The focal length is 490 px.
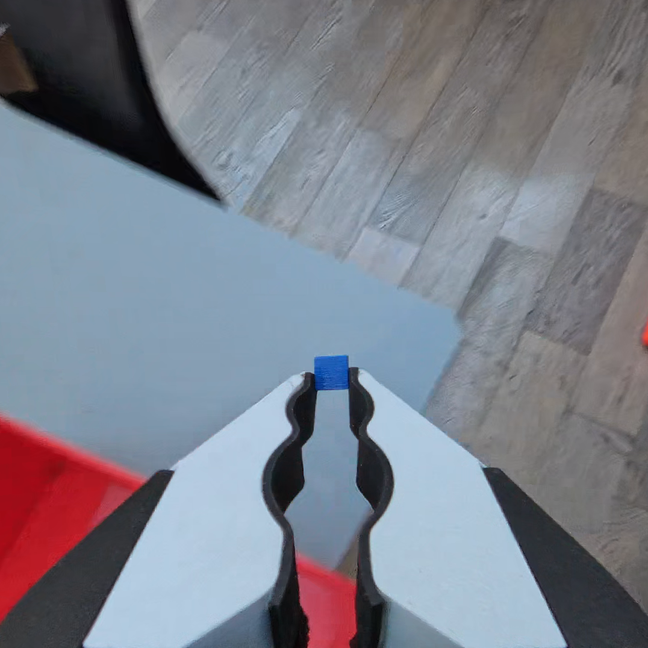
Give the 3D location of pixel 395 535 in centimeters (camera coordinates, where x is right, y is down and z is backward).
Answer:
(1.2, 3.6, -7.5)

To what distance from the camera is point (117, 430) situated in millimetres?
401

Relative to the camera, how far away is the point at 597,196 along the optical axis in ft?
4.514

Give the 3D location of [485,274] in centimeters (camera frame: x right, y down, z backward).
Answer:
(42.2, -10.8, -130.3)

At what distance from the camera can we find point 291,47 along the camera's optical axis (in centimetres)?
170.5

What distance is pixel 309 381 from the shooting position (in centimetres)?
12.5

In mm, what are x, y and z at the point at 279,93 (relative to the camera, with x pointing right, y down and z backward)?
(-128, -655, -1629)

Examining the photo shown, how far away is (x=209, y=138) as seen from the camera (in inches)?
62.16

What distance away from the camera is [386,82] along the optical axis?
63.42 inches

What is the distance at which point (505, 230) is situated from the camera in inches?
53.40

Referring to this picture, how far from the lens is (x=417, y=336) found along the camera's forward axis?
0.416m

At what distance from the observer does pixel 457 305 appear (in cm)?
127.0
